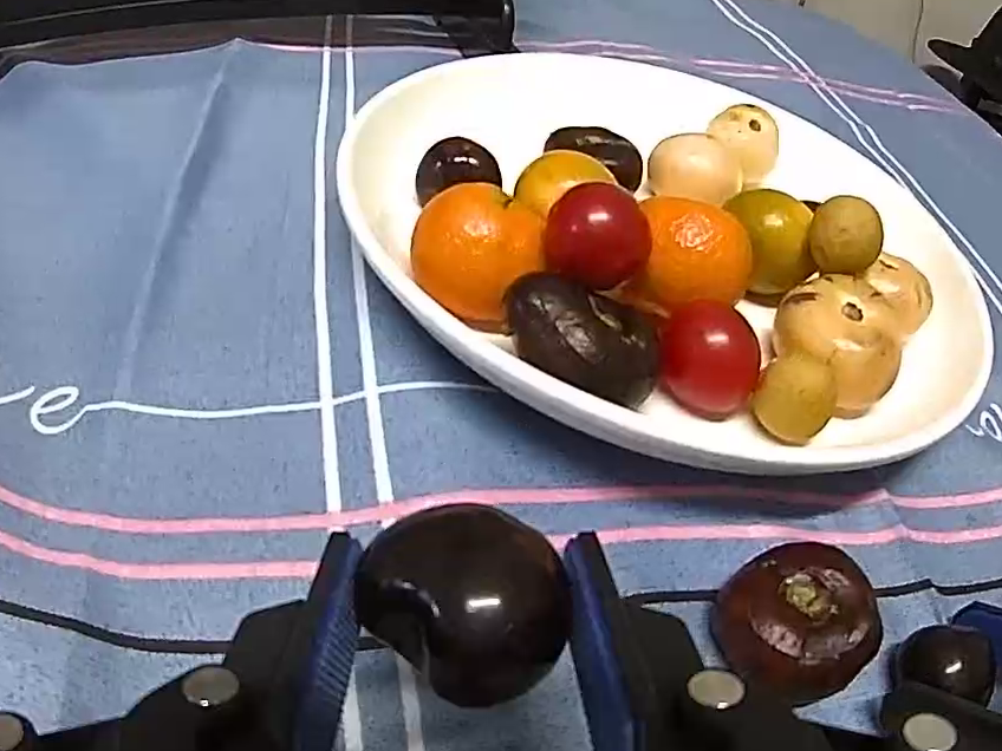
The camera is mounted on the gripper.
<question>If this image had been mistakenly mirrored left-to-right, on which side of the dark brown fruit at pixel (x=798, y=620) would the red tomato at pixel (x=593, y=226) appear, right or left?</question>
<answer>Right.</answer>
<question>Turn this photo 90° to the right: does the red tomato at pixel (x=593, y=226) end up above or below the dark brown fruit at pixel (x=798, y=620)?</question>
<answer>Above.</answer>
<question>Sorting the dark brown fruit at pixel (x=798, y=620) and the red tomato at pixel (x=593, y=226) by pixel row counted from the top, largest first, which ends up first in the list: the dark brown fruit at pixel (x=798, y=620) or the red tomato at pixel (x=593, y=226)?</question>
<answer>The dark brown fruit.</answer>
